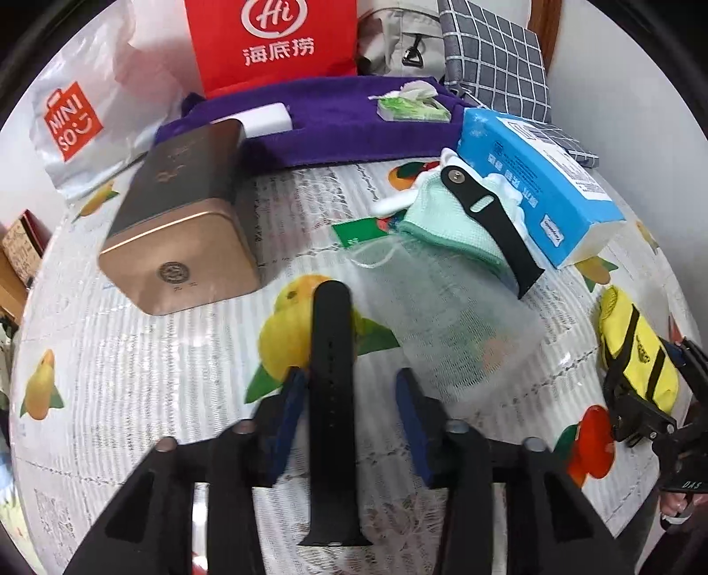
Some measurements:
the mint cloth near (447, 226) z-depth (cm):
14.5
Distance (the tabletop near (133, 376), the mint cloth near (447, 226)) (cm):
20.7
camera-to-black watch strap near (332, 398) distance (cm):
11.4
straight-line distance the gold tin near (177, 230) to the black watch strap near (332, 398) (cm):
10.1
depth of the blue tissue pack near (536, 190) (cm):
15.5
closest between the tabletop near (133, 376) and the gold tin near (177, 230):
gold tin
